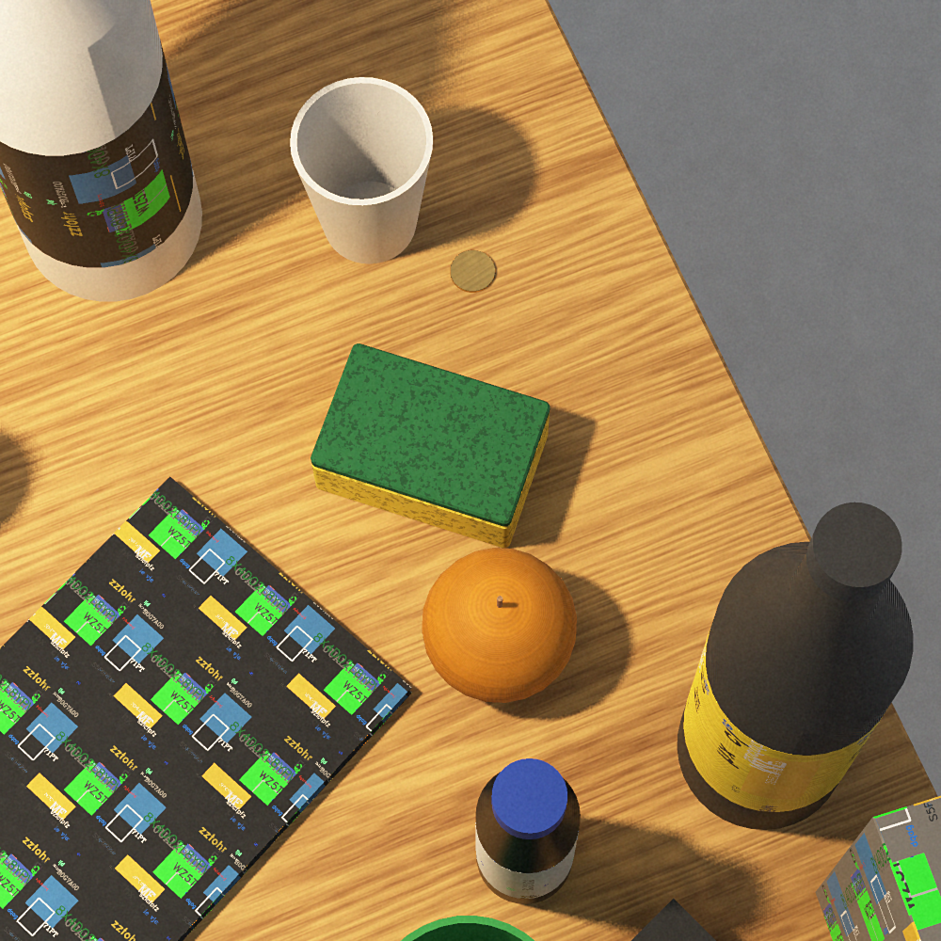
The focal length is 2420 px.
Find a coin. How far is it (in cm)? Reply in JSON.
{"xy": [472, 271], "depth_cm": 117.3}
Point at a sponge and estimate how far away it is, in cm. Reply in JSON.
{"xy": [430, 445], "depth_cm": 110.3}
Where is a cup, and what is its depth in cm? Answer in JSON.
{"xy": [363, 162], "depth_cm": 117.2}
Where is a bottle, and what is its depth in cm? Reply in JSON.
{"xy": [797, 671], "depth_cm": 88.3}
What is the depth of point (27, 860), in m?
1.070
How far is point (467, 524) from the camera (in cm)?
111.0
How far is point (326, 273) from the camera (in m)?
1.175
